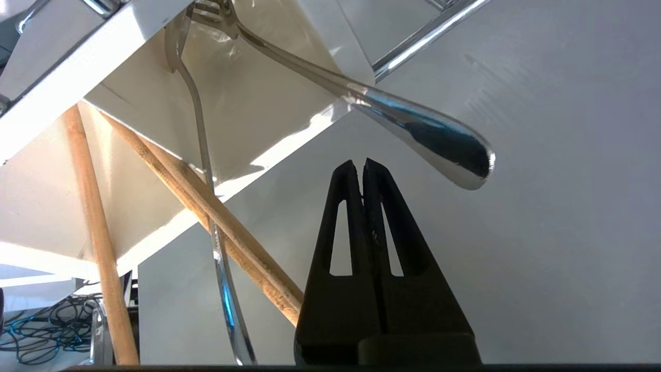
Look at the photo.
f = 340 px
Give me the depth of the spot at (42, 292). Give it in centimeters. About 58 cm.
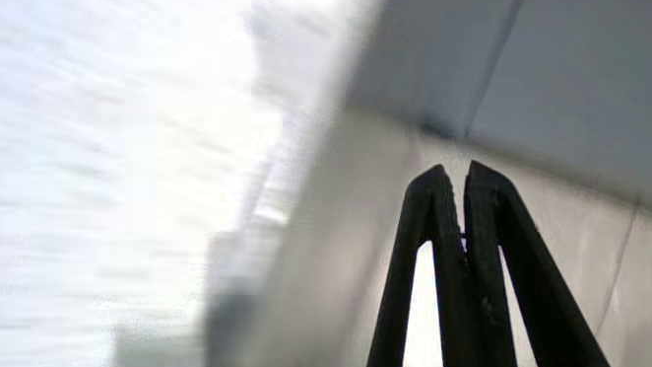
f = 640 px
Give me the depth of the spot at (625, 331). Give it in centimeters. About 94 cm.
